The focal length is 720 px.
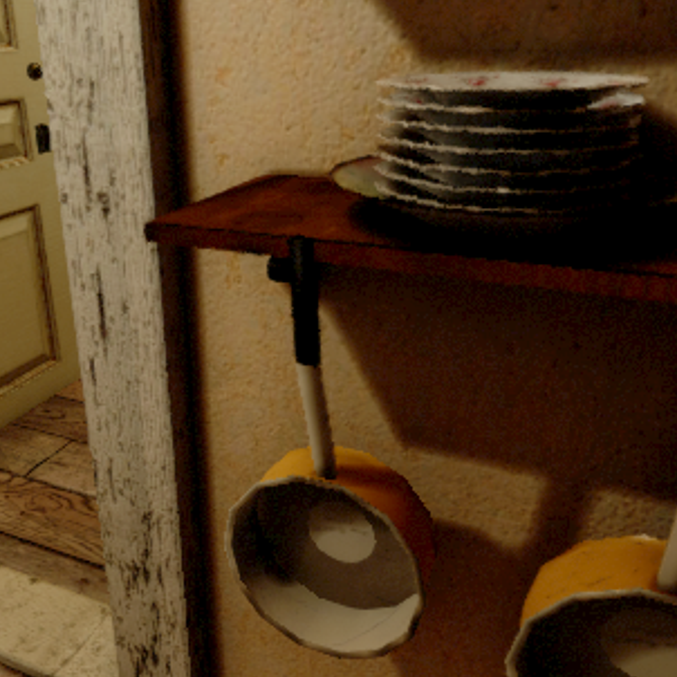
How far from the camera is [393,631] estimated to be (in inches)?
34.0

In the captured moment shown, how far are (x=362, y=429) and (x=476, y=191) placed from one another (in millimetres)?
505

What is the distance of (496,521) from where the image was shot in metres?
1.01

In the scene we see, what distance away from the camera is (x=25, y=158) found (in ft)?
7.82

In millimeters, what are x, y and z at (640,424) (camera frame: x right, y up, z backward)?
(353, -100, -897)

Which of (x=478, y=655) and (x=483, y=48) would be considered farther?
(x=478, y=655)

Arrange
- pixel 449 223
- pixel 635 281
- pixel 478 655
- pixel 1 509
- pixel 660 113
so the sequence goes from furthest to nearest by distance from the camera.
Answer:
1. pixel 1 509
2. pixel 478 655
3. pixel 660 113
4. pixel 449 223
5. pixel 635 281

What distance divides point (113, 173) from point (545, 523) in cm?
77

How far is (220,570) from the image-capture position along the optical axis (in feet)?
4.07

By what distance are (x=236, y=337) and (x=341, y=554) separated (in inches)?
13.4

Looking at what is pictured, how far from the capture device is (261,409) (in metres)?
1.08

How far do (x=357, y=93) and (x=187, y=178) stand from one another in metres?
0.27

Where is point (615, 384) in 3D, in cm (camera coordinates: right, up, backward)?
(32, -5, -89)

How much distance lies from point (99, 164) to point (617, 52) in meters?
0.68

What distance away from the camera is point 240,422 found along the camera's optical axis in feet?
3.63

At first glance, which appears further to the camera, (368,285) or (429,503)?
(429,503)

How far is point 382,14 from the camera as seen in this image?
2.67ft

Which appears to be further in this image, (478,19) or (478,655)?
(478,655)

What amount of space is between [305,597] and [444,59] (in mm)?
685

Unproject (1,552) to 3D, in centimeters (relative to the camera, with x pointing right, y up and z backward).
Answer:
(-94, -59, -193)

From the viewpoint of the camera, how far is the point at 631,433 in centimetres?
90

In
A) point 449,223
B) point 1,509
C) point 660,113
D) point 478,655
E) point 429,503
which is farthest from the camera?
point 1,509

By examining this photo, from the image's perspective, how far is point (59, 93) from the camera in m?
0.99
